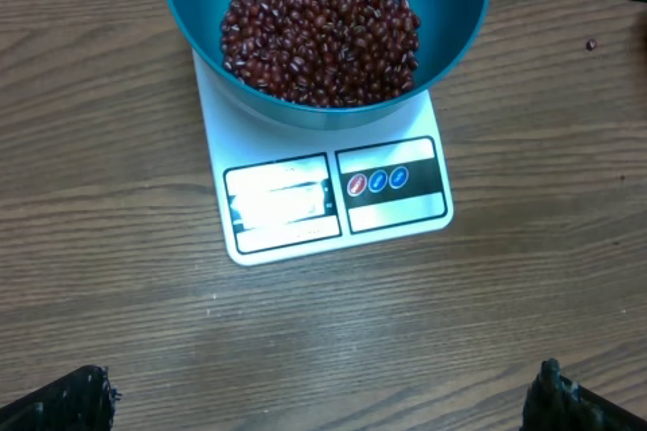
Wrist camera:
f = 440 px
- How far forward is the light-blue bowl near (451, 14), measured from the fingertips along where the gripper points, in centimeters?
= 21.7
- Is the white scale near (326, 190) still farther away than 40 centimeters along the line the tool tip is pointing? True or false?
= false
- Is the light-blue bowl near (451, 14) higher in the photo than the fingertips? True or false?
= true
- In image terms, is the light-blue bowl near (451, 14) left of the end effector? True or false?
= false
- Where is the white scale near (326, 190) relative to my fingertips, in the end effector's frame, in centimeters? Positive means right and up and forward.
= (0.1, -2.6, 20.0)
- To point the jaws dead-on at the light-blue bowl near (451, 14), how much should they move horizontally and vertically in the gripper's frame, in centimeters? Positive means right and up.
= (7.4, 7.8)
